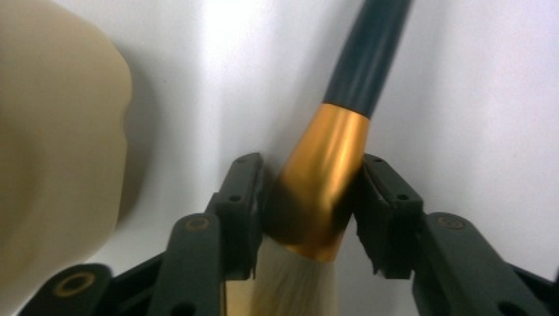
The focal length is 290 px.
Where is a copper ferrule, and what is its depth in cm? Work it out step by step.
Position in the image: (303, 220)
Edge pixels: (293, 250), (345, 108)
Size in pixels = √((345 − 293)² + (250 − 108)²) = 151 px
Real size ≈ 4.2 cm
Distance = focal length × real size ÷ size in pixels = 290 × 4.2 ÷ 151 = 8.1 cm
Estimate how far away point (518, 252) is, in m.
0.114
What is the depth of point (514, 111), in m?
0.107
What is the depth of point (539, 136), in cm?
10.8
